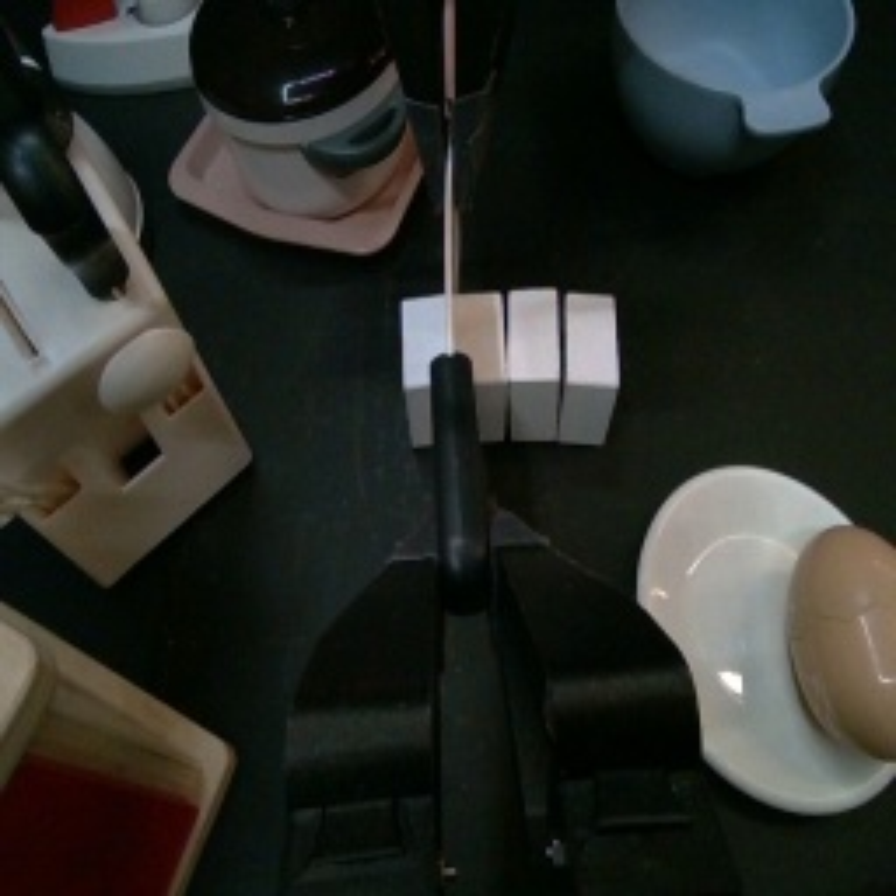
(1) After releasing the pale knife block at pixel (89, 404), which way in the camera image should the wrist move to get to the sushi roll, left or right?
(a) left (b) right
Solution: b
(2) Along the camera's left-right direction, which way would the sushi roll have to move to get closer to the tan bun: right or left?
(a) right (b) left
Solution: a
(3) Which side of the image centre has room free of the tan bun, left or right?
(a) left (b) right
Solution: a
